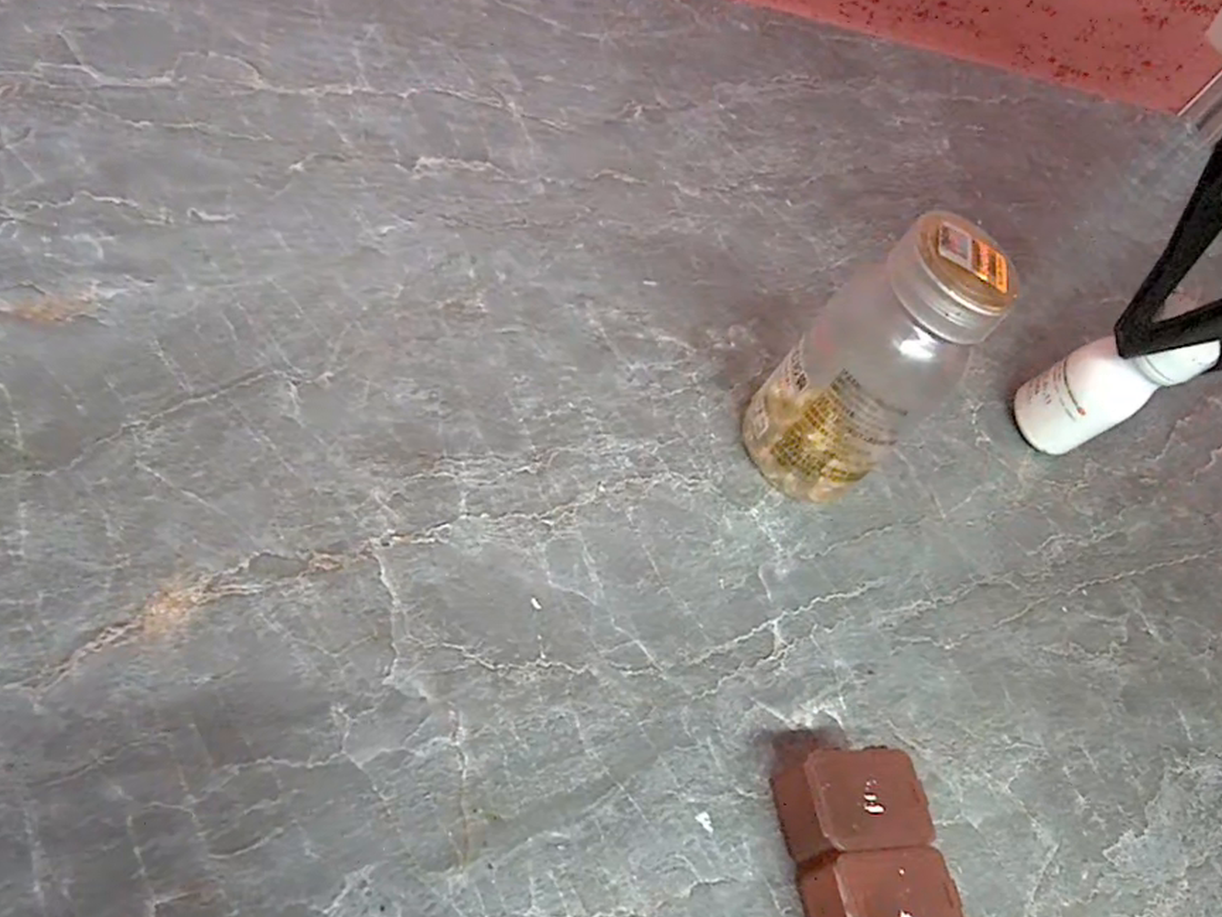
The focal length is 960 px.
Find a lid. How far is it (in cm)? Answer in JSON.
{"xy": [949, 270], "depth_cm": 29.4}
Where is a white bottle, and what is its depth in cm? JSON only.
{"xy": [1091, 388], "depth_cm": 40.4}
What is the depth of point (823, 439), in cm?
33.8
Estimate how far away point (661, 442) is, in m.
0.35
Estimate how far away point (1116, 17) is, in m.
0.63
